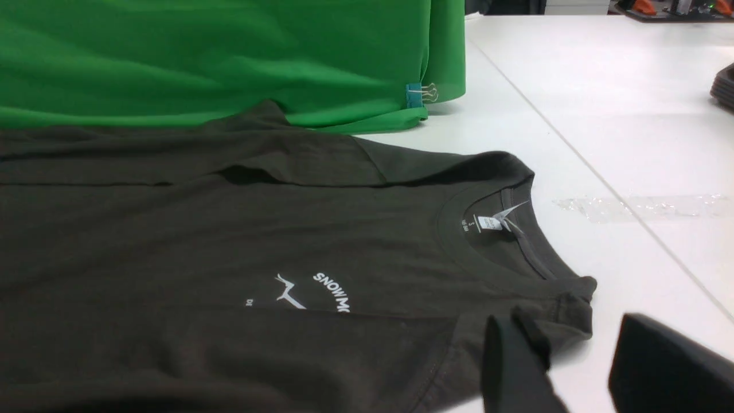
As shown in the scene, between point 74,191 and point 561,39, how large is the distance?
882 mm

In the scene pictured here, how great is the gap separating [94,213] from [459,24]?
0.467 m

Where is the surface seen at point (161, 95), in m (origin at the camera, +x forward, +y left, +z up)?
(0.639, 0.264, 0.148)

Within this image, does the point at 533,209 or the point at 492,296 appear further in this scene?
the point at 533,209

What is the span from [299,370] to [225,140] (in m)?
0.347

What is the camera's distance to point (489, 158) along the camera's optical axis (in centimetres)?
53.2

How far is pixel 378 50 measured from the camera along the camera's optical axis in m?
0.630

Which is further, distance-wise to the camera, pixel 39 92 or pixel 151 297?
pixel 39 92

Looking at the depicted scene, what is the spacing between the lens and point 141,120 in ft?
2.134

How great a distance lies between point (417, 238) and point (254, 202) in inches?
6.58

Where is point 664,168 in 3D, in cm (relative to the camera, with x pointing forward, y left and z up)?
(56.4, -30.9, 5.2)

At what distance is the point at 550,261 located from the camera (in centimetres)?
41.9

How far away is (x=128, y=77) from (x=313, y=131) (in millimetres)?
229

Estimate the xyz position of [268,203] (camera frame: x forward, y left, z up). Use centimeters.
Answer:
(50.4, 10.6, 1.2)

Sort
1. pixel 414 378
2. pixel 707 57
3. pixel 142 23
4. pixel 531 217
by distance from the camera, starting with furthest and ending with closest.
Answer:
pixel 707 57 → pixel 142 23 → pixel 531 217 → pixel 414 378

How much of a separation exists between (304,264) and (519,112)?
1.362 feet

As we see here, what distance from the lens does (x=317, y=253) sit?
0.436 meters

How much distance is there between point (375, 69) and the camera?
64.2 centimetres

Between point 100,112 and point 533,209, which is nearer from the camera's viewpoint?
point 533,209

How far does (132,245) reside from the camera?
443 millimetres

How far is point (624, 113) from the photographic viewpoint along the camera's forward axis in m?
0.694

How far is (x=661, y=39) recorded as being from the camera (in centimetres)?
100.4

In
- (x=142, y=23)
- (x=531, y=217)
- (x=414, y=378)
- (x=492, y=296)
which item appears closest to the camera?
(x=414, y=378)
